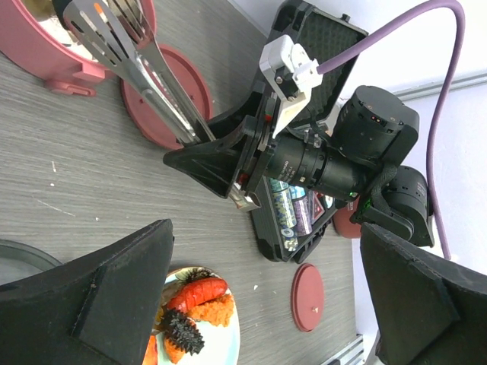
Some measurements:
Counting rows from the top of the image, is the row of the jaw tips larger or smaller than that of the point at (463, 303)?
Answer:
smaller
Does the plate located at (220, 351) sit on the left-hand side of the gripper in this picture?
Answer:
yes
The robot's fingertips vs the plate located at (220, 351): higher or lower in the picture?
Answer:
higher
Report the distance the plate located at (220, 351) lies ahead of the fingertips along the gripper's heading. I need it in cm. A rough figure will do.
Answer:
approx. 3 cm
